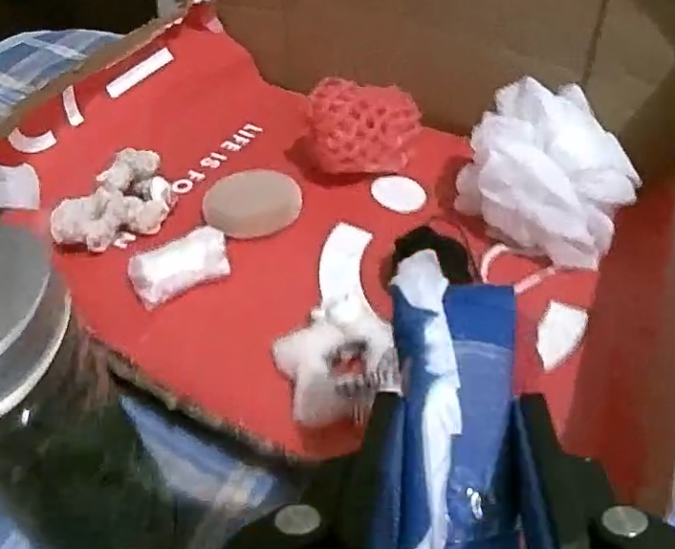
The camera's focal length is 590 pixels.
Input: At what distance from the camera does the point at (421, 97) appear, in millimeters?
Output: 381 mm.
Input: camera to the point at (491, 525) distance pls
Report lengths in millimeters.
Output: 99 mm.
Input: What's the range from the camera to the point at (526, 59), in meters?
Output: 0.326 m.
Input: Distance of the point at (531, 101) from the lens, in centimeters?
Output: 28.4 cm.
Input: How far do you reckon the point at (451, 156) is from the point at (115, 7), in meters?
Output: 1.505 m.
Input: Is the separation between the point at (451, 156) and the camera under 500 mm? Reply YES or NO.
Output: YES.
